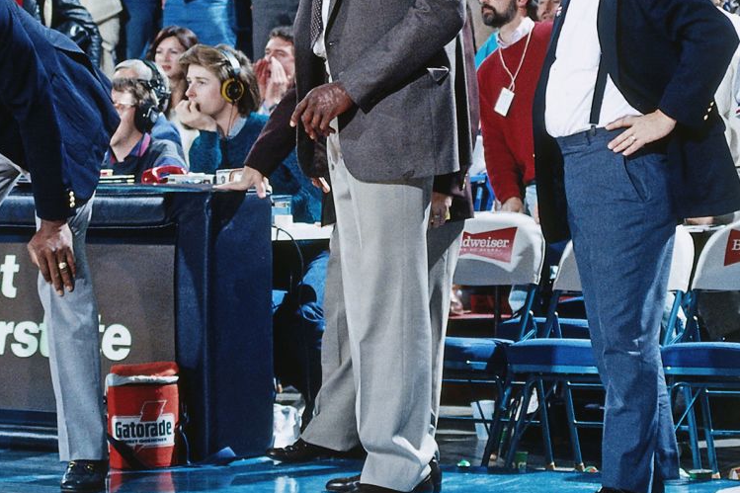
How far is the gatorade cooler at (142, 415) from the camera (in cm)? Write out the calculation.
Endpoints: (142, 363), (142, 469)
Actual span ≈ 34.2 cm
Span in pixels = 469 - 363 = 106 px
Focal length ≈ 1920 px
Distance = focal length · actual span / span in pixels = 1920 · 34.2 / 106 = 619.5 cm
